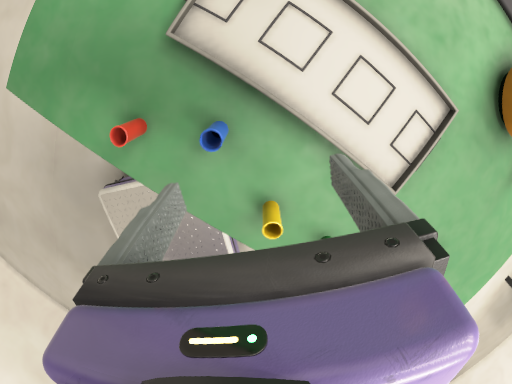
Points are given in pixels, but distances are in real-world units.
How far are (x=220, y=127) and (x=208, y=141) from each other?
0.79 inches

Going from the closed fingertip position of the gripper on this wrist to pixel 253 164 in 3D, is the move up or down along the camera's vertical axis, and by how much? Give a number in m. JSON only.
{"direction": "up", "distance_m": 0.028}

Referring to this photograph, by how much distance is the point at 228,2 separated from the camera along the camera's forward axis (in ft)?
0.74

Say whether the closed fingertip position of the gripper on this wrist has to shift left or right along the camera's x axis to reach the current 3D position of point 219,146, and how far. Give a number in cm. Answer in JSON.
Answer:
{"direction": "left", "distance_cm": 3.5}

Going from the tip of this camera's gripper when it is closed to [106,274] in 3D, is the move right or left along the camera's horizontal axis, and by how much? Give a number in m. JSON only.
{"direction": "left", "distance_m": 0.051}

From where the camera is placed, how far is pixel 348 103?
0.27m

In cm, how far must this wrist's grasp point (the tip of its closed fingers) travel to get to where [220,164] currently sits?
13.9

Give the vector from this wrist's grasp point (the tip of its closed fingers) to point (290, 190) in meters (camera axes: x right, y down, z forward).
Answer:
(0.045, 0.004, 0.143)

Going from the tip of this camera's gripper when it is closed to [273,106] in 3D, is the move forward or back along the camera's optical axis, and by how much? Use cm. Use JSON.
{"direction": "forward", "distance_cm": 9.9}

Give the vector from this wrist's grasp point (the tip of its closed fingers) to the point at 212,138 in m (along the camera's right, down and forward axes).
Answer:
(-0.049, -0.055, 0.101)

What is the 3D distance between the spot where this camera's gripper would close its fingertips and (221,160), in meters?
0.14

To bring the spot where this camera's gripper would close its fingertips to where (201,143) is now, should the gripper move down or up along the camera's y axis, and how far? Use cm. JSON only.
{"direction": "up", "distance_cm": 4.2}

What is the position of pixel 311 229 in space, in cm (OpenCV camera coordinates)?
(7.7, 5.2, 35.3)

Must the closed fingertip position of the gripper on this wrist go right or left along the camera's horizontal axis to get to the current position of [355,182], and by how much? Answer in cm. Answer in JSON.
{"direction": "right", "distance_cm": 5.3}

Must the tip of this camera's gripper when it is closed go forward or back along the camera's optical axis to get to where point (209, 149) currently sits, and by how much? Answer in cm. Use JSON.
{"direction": "forward", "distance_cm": 6.7}

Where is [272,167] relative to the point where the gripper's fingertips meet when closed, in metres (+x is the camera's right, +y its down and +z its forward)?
(0.021, -0.024, 0.130)

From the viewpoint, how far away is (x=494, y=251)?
38.2cm

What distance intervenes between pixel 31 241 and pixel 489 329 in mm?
4599

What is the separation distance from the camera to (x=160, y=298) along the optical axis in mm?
63
